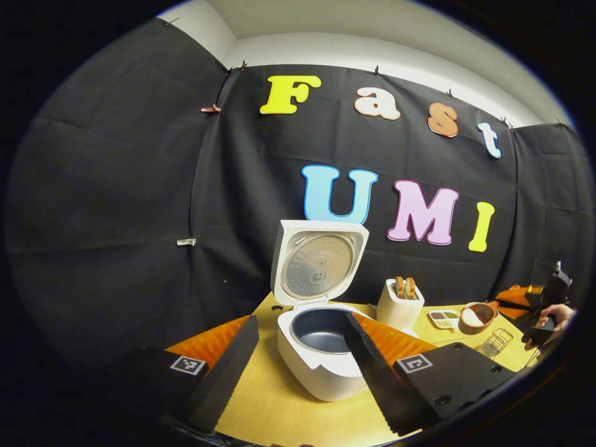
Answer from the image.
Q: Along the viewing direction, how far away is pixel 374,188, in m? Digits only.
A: 0.806
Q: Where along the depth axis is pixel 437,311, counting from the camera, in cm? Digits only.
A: 63.2
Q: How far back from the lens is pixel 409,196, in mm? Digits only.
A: 781
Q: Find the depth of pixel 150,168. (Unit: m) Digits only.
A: 0.556
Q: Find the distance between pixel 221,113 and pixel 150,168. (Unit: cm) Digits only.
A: 53.5
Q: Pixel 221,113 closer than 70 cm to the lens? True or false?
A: False
